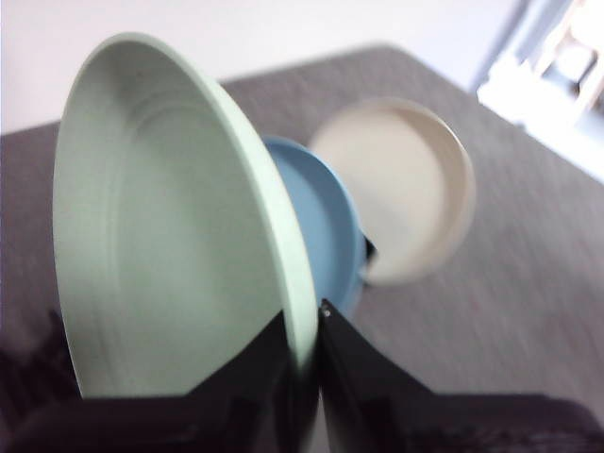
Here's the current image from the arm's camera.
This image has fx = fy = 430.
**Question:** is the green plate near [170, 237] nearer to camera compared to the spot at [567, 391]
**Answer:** Yes.

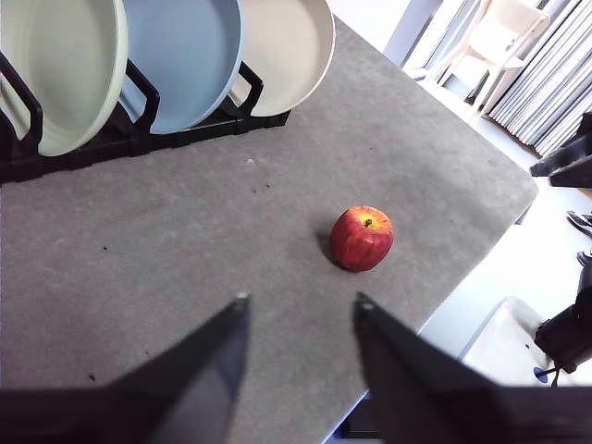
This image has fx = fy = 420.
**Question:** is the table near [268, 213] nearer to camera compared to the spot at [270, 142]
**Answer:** Yes.

